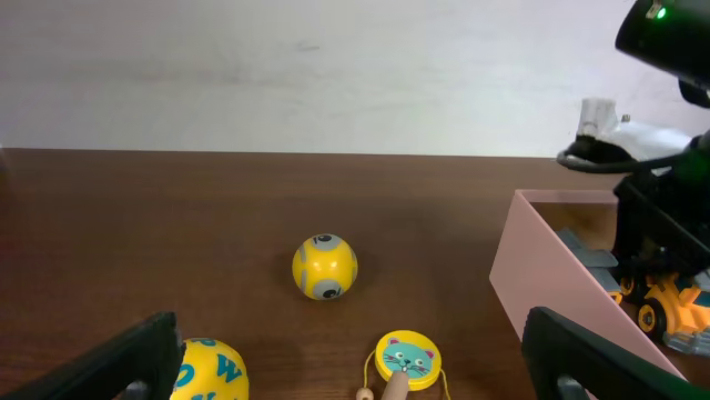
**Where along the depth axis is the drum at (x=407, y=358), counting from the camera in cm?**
27.1 centimetres.

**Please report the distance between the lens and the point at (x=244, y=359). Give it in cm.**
27.6 centimetres.

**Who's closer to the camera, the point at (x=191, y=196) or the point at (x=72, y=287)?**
The point at (x=72, y=287).

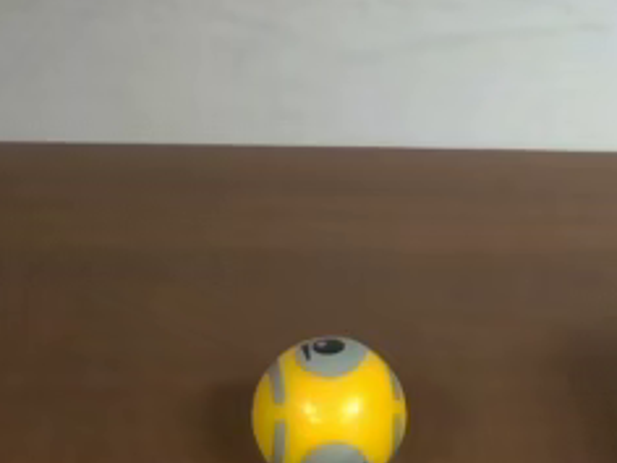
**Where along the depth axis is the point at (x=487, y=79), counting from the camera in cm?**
59.6 centimetres.

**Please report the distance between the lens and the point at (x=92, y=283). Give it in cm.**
46.7 centimetres.

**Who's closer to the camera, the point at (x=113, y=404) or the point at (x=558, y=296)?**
The point at (x=113, y=404).

